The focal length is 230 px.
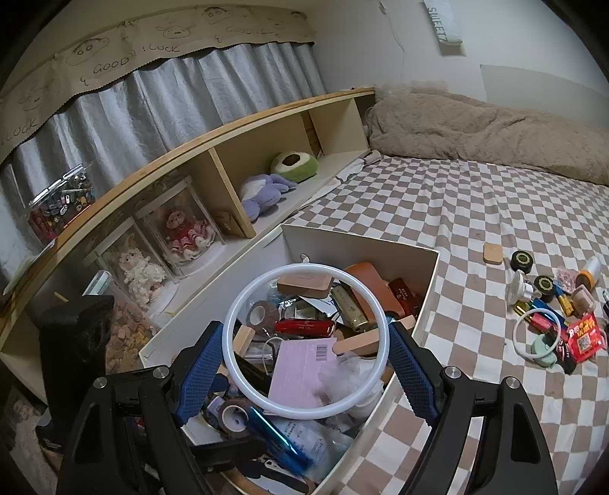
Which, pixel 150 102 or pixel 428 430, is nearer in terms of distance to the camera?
pixel 428 430

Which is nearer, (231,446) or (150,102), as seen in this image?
(231,446)

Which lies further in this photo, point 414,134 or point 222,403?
point 414,134

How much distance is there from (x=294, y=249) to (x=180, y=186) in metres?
0.32

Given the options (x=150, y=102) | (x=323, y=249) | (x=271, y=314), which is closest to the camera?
(x=271, y=314)

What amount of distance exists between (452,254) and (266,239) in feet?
1.14

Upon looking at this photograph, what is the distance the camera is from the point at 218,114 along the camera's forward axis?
0.73m

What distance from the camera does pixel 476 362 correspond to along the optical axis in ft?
0.74

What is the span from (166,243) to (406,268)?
20.31 inches

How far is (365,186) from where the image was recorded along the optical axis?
0.69 meters

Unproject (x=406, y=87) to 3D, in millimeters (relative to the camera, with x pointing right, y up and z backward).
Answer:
(453, 793, -772)

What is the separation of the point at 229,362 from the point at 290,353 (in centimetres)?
15.2

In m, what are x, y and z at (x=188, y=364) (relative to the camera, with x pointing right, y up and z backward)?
(-0.044, -0.038, -0.074)

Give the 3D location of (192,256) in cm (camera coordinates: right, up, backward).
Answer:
(-28.8, 1.6, -54.9)

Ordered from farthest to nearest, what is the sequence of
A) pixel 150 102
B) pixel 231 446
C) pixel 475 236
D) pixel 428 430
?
pixel 150 102
pixel 475 236
pixel 428 430
pixel 231 446

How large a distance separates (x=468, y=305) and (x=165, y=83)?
1.02 m

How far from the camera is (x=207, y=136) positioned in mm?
424

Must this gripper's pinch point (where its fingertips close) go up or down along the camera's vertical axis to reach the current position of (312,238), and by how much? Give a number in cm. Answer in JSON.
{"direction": "up", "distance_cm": 7.5}

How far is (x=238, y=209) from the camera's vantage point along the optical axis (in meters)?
0.53

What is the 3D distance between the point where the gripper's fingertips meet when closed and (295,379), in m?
0.12

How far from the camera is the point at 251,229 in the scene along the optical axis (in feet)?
1.87

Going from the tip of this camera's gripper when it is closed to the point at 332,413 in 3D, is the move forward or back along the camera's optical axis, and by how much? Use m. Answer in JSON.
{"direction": "back", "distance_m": 0.043}

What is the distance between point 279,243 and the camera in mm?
403

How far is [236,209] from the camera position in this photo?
0.53 metres

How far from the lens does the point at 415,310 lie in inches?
9.78

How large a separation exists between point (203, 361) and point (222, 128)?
1.705 ft

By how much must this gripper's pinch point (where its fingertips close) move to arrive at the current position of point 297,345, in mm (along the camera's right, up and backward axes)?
(-11, -54, -119)
